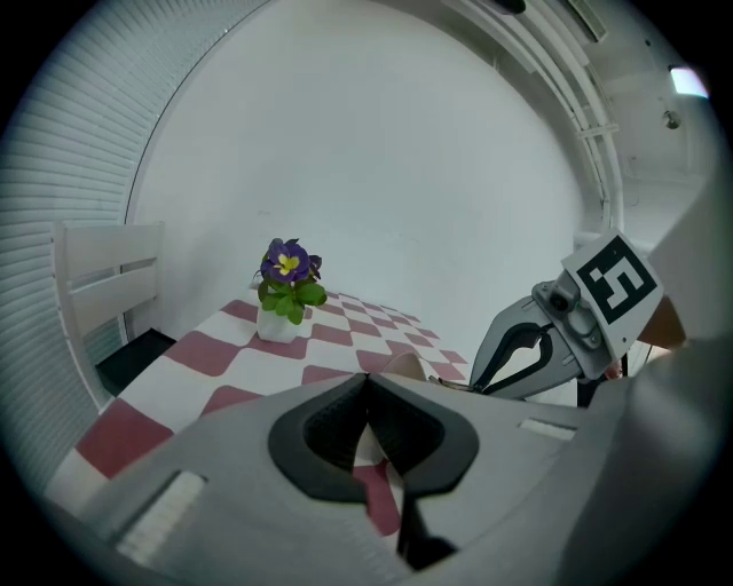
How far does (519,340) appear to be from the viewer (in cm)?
14.0

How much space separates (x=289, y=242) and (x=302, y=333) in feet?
0.545

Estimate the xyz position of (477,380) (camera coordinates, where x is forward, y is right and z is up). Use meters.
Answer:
(0.142, 0.109, -0.087)

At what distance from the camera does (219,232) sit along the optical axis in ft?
1.699

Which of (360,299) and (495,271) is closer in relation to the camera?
(360,299)

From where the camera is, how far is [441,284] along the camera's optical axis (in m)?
0.782

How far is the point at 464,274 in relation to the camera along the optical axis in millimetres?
799

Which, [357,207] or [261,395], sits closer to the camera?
[261,395]

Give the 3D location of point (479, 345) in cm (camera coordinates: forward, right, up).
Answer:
(98.5, 74.0, -34.5)

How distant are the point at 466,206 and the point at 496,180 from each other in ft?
0.963

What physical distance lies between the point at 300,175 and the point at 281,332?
579 millimetres

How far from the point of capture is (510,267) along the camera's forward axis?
0.871m

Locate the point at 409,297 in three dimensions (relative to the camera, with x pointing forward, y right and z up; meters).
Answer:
(0.760, 0.196, -0.021)

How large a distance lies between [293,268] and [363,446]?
0.217 m

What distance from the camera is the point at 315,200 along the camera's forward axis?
574 millimetres

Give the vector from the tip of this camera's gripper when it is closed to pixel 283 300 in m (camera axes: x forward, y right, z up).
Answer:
(0.086, -0.106, 0.044)

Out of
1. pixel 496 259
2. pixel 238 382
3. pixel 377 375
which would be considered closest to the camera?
pixel 377 375

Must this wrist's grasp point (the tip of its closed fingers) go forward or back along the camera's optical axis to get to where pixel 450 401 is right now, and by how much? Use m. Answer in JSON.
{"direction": "back", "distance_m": 0.049}

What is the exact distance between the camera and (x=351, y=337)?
0.360 metres

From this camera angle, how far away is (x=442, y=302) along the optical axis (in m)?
0.813

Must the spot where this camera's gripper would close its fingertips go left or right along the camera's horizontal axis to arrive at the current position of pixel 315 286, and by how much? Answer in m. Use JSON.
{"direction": "left", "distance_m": 0.069}

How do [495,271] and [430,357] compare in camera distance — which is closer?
[430,357]

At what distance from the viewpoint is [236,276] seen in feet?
1.893

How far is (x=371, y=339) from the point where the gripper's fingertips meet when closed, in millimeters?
281

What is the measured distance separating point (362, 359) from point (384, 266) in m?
0.469

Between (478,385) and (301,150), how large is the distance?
792 millimetres

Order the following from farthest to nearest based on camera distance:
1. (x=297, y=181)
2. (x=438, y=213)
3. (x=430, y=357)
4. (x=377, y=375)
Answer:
1. (x=438, y=213)
2. (x=297, y=181)
3. (x=430, y=357)
4. (x=377, y=375)
